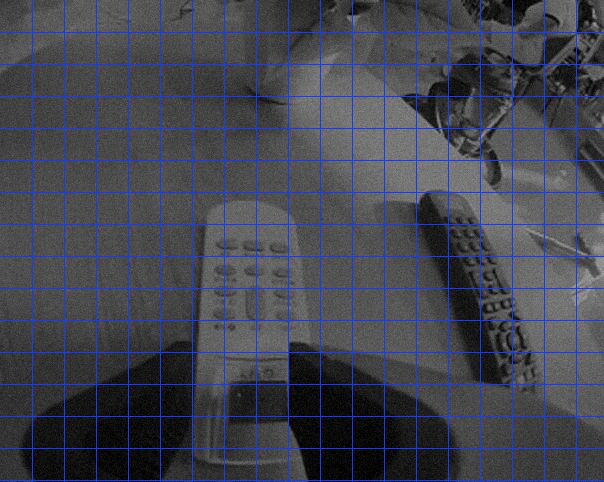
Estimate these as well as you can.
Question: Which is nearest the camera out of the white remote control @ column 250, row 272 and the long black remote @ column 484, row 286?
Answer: The white remote control

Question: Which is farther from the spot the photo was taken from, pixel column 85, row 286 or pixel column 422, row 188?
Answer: Pixel column 422, row 188

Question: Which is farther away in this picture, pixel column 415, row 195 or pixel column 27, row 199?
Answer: Pixel column 415, row 195

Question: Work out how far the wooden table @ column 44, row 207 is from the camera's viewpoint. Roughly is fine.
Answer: Approx. 13cm

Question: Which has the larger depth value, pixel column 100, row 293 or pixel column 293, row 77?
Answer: Pixel column 293, row 77

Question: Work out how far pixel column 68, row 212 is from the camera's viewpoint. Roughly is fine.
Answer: Approx. 14cm

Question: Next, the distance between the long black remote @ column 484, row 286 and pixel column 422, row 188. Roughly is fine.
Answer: Approx. 11cm

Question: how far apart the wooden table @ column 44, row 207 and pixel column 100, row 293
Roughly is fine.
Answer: Approx. 8cm

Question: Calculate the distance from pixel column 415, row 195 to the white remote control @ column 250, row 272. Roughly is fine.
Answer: Approx. 17cm

